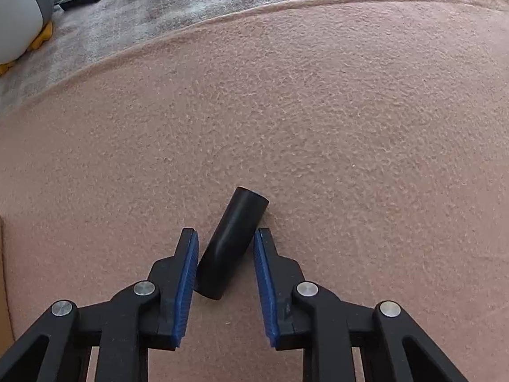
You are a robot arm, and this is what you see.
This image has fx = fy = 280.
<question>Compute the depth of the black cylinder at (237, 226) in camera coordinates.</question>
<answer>Somewhere near 117mm.</answer>
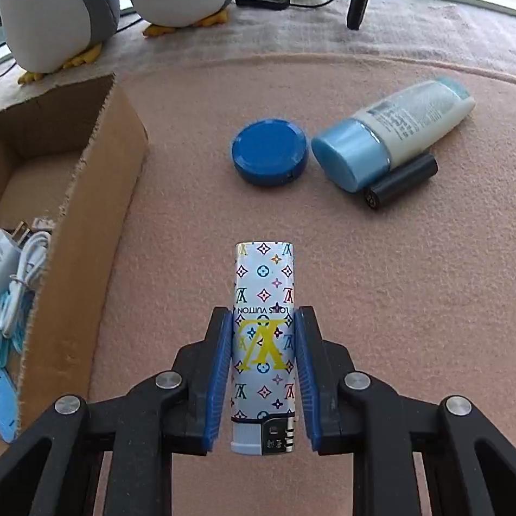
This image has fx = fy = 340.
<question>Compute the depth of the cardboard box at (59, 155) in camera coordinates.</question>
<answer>Somewhere near 250mm.</answer>
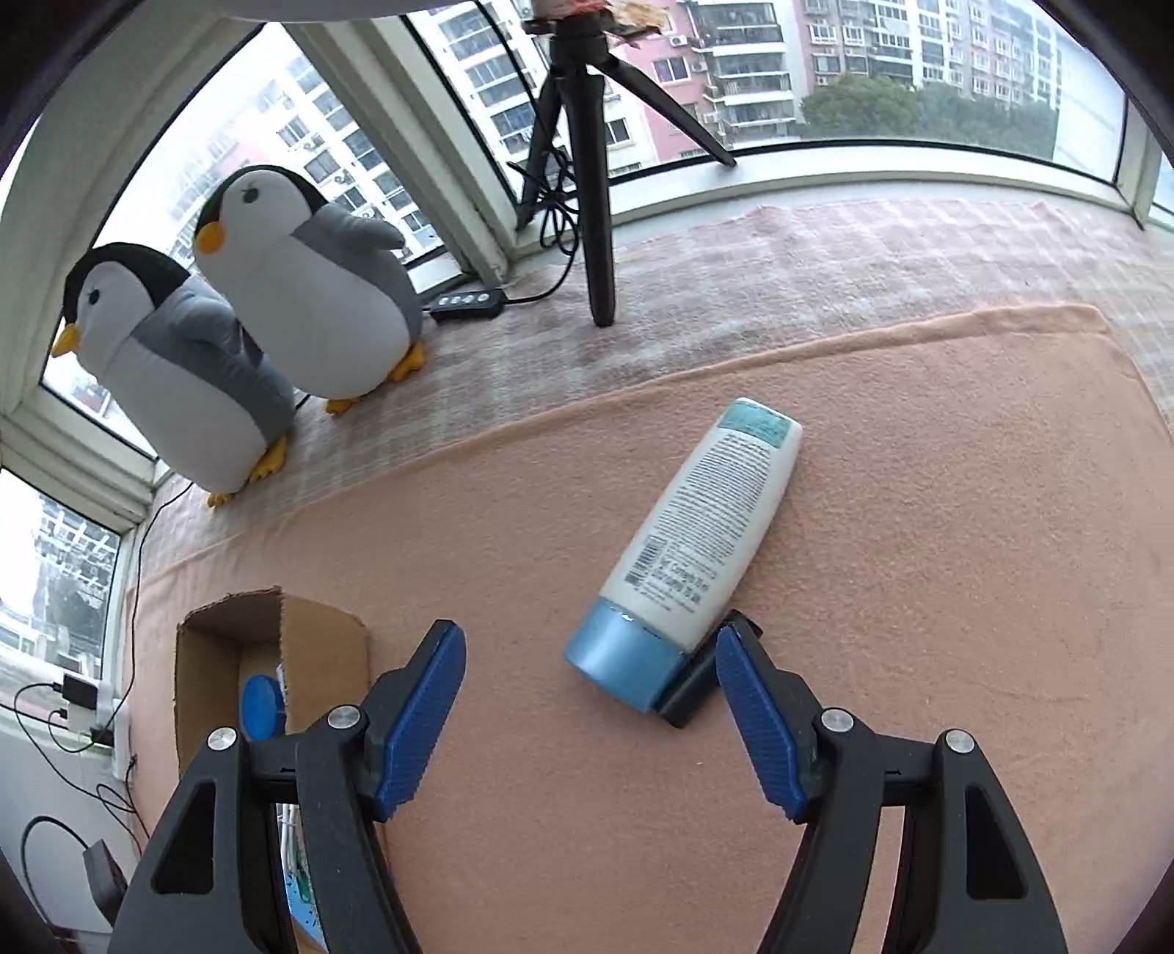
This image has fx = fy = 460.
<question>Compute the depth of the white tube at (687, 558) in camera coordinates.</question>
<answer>Somewhere near 168mm.</answer>
